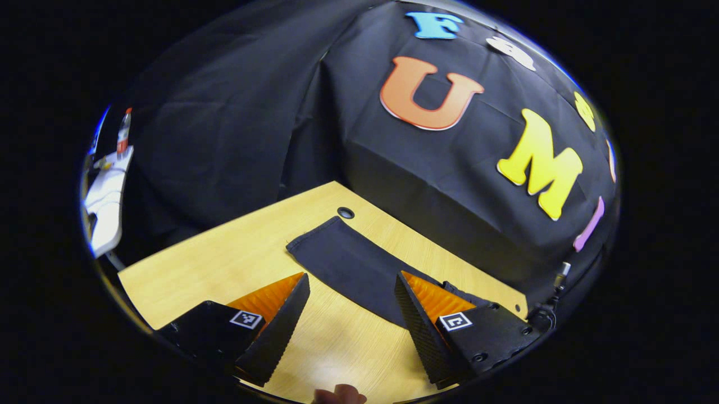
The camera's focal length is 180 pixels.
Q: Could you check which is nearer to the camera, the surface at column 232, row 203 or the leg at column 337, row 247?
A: The leg at column 337, row 247
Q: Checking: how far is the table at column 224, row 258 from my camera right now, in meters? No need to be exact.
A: 0.26 meters
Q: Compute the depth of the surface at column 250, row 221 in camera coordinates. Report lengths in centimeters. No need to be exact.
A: 34 centimeters
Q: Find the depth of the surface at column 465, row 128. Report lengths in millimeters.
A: 411 millimeters
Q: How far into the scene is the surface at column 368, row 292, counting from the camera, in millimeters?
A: 331 millimeters
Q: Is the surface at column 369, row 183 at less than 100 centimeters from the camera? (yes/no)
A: Yes
